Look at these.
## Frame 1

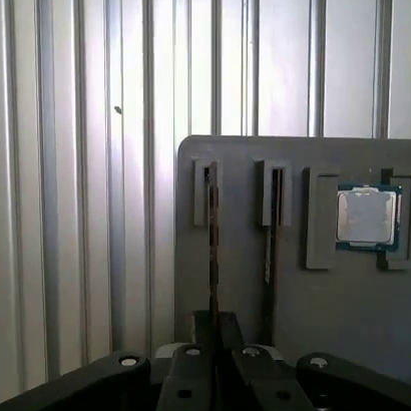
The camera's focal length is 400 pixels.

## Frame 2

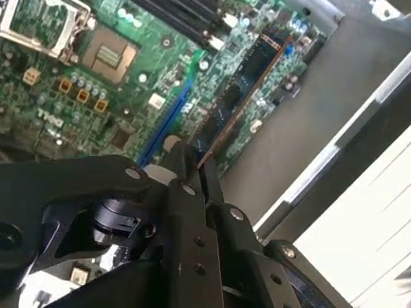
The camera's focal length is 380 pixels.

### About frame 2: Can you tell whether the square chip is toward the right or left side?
left

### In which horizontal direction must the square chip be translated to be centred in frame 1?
left

